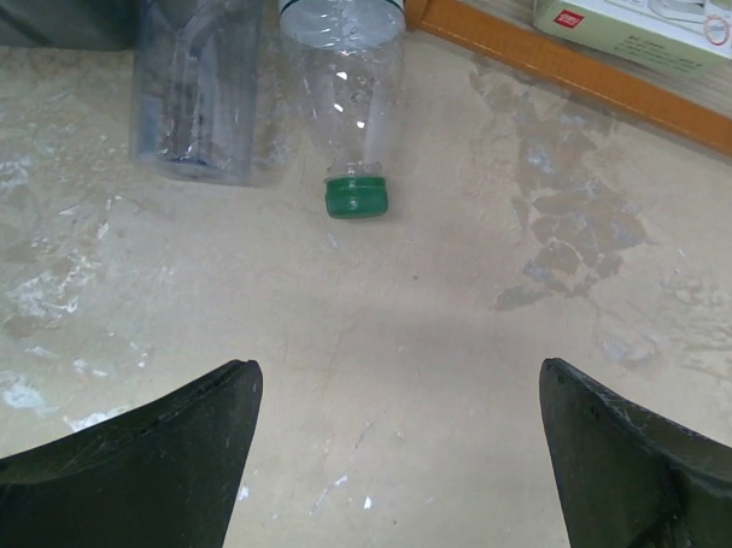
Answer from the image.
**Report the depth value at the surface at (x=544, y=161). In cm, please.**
That's 31.9 cm.

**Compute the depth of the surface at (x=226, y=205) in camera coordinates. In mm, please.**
Somewhere near 297 mm.

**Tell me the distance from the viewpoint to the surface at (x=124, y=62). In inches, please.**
Its depth is about 11.5 in.

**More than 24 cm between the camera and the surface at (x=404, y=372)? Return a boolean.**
True

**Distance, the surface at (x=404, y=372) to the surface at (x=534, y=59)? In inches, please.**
Approximately 7.8 in.

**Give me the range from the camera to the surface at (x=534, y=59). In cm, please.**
29.2 cm from the camera.

